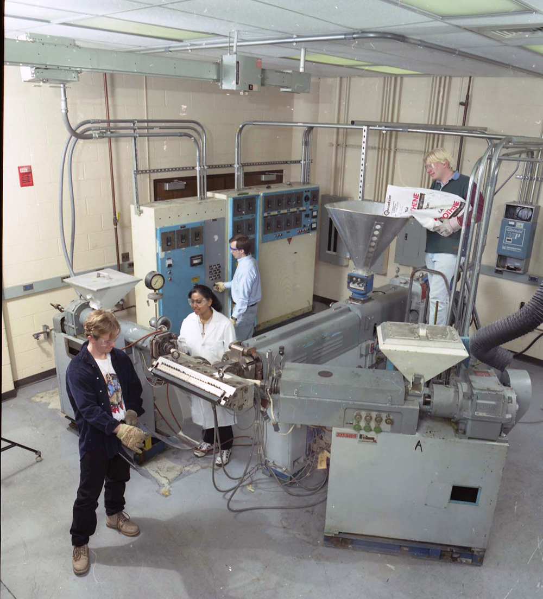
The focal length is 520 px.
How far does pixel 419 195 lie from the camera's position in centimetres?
351

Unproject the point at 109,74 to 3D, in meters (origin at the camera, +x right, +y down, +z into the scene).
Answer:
(-1.56, -2.17, 4.98)

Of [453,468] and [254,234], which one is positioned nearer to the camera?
[453,468]

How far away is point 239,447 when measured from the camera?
13.5ft

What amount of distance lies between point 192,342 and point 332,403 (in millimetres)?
1213

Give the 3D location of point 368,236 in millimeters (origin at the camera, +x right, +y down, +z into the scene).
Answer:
(672, -432, 3566)

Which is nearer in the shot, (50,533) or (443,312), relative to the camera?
(50,533)

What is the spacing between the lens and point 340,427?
9.36ft

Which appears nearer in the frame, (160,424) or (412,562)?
(412,562)

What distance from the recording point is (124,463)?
304 centimetres

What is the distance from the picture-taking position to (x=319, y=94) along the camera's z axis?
22.3ft

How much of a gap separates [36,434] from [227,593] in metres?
2.18

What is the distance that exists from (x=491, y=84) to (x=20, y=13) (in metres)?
4.48

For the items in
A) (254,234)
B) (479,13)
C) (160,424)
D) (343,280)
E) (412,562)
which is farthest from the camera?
(343,280)

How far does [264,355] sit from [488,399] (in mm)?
1228

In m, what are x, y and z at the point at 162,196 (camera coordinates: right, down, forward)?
(-1.21, -1.15, 5.73)

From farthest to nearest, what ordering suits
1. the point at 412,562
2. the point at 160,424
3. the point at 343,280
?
the point at 343,280
the point at 160,424
the point at 412,562

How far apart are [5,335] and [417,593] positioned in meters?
3.96

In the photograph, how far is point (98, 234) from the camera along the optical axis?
5.21 m

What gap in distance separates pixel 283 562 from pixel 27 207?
3634 millimetres

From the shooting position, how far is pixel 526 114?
5.21 metres

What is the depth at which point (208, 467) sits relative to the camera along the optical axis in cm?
382

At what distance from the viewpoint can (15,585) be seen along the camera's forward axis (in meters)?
2.81
